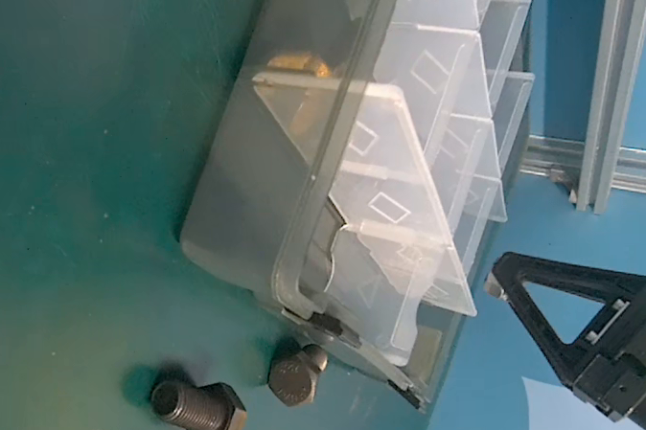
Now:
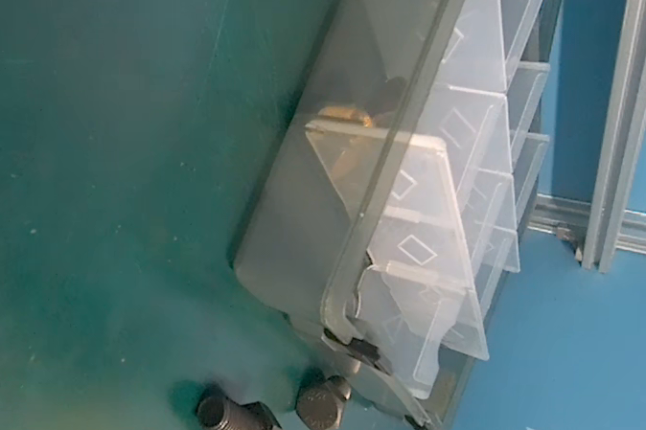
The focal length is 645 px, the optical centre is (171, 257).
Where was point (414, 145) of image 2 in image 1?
[370, 95]
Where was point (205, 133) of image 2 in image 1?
[133, 95]
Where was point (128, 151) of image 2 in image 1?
[36, 121]
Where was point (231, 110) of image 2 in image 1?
[164, 67]
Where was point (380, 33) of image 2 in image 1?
out of view
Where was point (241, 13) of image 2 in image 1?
out of view
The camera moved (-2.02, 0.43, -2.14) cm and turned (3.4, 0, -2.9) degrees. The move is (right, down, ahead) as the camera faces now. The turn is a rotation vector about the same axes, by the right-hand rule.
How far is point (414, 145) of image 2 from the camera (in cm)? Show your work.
In image 1: (370, 95)
Lens distortion: small, but non-square pixels can throw off triangulation
Depth: about 22.0 cm
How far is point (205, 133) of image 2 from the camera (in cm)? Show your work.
In image 1: (133, 95)
Lens distortion: small, but non-square pixels can throw off triangulation
Depth: about 21.0 cm
